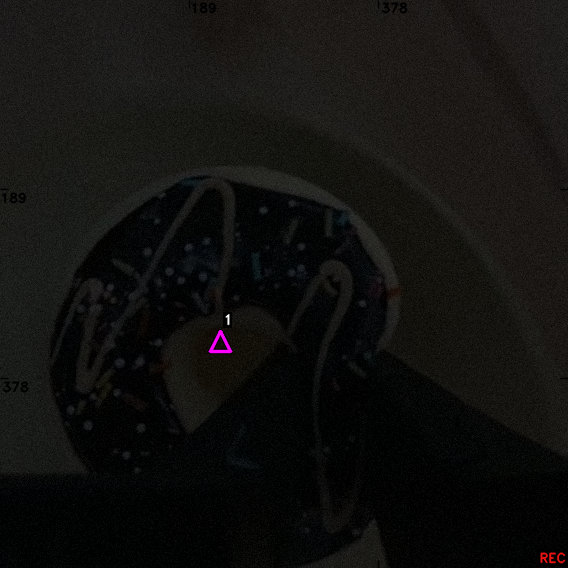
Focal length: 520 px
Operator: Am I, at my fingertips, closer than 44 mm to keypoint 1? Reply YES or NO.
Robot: YES
